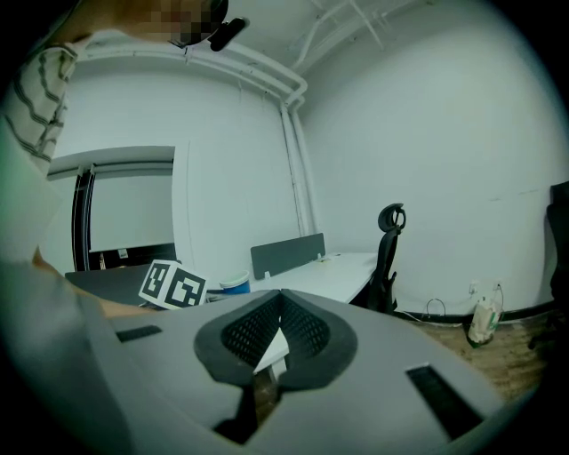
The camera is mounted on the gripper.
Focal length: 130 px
Input: Which of these is closer to the viewer: the spot at column 305, row 216 or the spot at column 222, row 268?
Output: The spot at column 222, row 268
Input: Find the depth of the spot at column 169, row 245.
Output: 807 mm
Input: Please determine how far apart the spot at column 222, row 268 and the spot at column 169, row 245 are.
Output: 443 mm
